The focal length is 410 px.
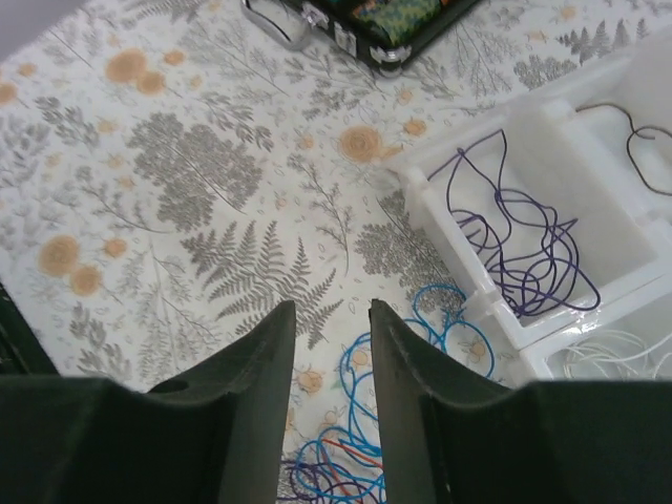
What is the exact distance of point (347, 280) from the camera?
35.4 cm

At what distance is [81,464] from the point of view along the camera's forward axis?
33 millimetres

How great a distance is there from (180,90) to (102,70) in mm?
100

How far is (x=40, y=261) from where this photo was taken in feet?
1.264

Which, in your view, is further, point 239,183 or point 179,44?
point 179,44

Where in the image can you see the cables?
[362, 462]

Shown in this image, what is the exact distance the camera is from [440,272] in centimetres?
34.9

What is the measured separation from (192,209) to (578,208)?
0.326 meters

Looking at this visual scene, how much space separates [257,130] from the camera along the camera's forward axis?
0.409 m

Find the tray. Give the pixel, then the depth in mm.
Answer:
[441,225], 283 mm

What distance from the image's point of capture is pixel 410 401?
0.076 meters

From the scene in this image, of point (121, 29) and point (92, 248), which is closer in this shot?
point (92, 248)

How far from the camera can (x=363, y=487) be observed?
30.3cm

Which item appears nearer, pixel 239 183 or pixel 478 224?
pixel 478 224

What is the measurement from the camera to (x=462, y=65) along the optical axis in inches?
16.23

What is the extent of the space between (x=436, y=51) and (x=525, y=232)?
0.696 ft

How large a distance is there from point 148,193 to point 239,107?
12.6 centimetres

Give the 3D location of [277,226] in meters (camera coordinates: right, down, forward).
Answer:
(-0.053, -0.027, 0.375)

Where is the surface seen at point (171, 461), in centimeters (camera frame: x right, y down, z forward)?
(-2.0, 2.5, 5.0)
